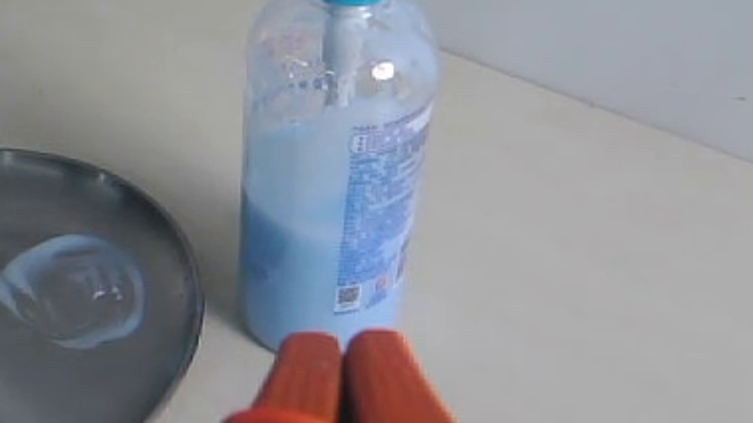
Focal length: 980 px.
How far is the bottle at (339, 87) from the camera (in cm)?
43.5
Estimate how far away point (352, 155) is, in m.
0.420
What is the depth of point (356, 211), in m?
0.439
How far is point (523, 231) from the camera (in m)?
0.590
